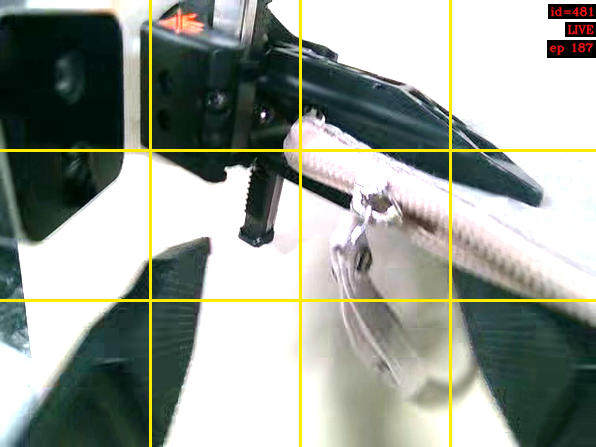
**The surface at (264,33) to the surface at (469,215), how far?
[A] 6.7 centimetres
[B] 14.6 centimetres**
A

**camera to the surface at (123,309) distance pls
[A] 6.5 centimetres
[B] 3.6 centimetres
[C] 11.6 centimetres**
A

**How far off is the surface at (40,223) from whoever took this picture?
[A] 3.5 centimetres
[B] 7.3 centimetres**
B

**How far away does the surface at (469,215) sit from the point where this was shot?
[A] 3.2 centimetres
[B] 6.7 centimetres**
B

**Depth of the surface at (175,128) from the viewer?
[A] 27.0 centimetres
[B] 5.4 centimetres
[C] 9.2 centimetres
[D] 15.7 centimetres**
C

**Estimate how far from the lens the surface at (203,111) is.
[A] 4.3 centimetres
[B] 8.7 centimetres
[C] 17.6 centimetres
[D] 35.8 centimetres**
B

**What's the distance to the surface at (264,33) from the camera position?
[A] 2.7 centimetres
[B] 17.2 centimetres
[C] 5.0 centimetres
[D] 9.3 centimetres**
D

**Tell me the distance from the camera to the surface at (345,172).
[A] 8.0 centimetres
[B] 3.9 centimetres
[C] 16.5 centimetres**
A

